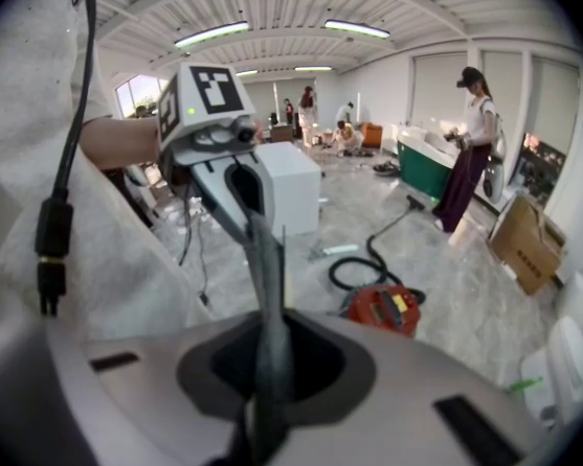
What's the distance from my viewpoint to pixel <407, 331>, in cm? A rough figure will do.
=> About 42 cm
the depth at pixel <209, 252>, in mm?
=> About 1304 mm
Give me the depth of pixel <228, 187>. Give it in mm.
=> About 149 mm
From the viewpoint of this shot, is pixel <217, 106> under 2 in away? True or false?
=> False
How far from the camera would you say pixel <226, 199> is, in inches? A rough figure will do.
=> About 6 in
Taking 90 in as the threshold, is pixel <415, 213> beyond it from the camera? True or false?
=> False
